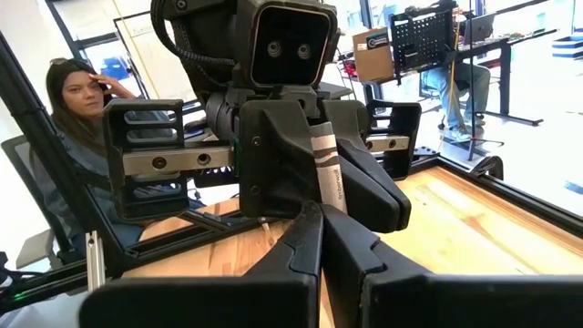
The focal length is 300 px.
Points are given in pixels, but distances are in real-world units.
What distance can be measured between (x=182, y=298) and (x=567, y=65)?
430.7 cm

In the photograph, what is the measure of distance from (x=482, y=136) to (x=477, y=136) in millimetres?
45

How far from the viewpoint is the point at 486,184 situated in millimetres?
536

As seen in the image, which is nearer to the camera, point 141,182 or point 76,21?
point 141,182

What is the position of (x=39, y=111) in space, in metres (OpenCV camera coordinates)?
(-0.418, -0.085, 0.473)

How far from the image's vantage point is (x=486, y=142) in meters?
2.517

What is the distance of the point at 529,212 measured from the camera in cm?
45.5

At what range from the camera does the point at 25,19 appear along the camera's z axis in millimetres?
2643

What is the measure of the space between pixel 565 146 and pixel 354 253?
289.0cm

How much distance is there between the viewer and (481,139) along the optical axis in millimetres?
2463

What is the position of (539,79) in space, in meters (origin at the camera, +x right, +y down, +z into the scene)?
(2.621, -0.911, 3.152)

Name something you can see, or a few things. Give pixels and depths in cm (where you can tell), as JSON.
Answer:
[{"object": "grey crayon", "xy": [327, 172], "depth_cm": 11.4}, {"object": "seated person", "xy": [77, 101]}]

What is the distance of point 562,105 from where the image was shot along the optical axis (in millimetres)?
2703

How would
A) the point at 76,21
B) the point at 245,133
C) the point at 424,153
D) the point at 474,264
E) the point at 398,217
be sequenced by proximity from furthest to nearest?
the point at 76,21 > the point at 424,153 > the point at 474,264 > the point at 245,133 > the point at 398,217

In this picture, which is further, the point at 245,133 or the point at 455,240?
the point at 455,240

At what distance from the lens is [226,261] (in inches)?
21.35

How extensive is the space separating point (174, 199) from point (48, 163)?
477 millimetres

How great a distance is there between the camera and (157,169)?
141 mm
